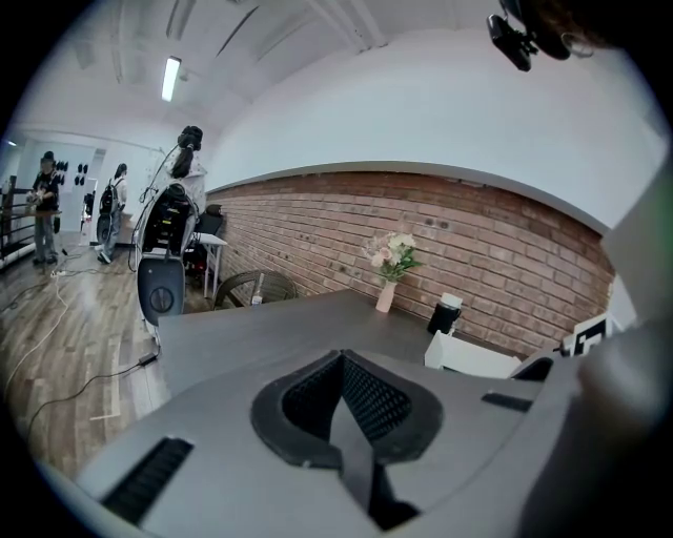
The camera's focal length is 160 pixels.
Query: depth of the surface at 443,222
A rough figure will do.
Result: 0.64 meters.
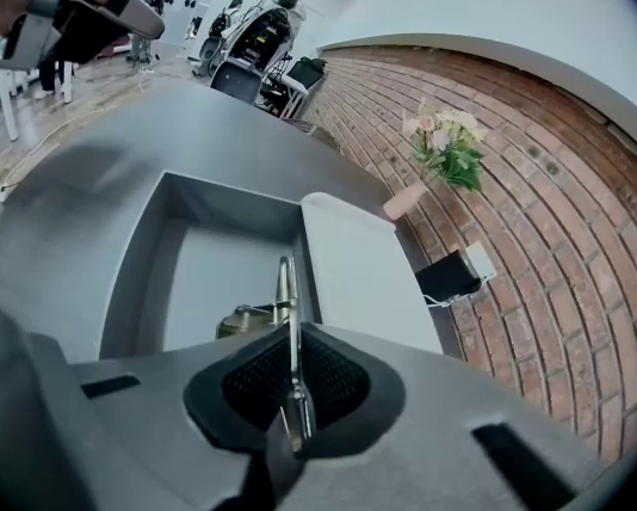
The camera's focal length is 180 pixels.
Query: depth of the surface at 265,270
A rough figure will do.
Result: 0.17 meters.
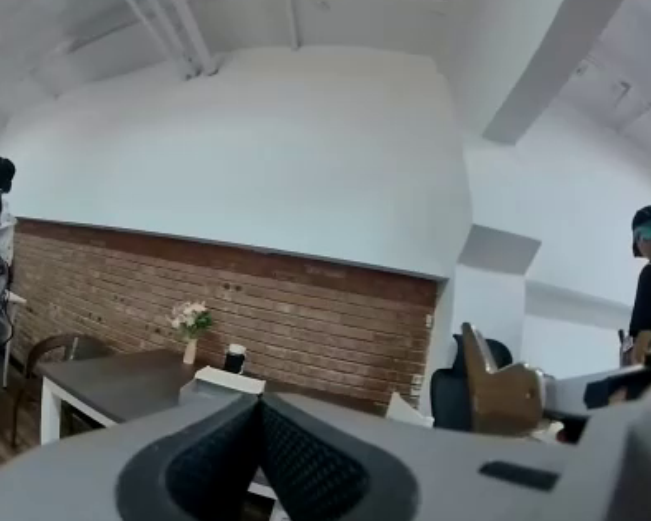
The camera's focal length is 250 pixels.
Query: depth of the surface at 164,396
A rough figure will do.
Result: 0.64 meters.
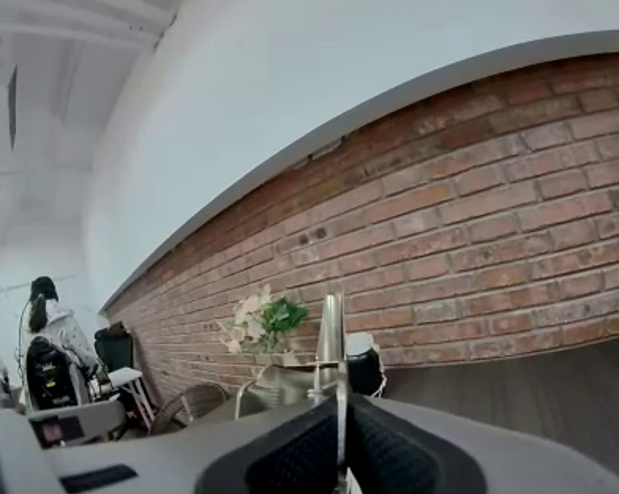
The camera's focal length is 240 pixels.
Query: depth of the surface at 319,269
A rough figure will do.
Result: 0.75 meters.
